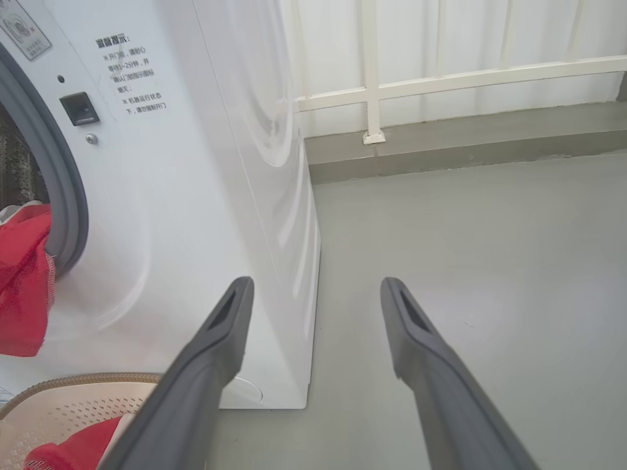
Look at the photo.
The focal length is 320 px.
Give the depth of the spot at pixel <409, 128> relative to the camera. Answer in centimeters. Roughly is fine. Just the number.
118
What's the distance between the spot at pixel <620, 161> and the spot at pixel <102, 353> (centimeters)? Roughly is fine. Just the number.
129
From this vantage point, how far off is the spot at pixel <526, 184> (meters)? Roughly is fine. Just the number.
0.89
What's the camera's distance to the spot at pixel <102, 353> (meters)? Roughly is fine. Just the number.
0.39
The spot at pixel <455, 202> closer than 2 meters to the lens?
yes
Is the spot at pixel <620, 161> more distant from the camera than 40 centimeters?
yes
